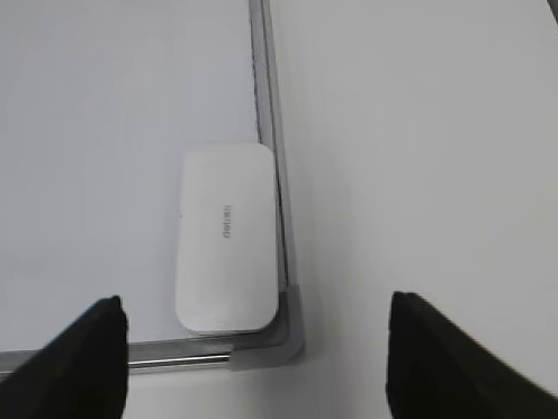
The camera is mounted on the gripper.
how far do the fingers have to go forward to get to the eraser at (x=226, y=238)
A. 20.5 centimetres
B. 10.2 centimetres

A

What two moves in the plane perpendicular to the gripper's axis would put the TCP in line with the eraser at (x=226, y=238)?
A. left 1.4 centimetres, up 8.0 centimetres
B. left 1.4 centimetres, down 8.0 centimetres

B

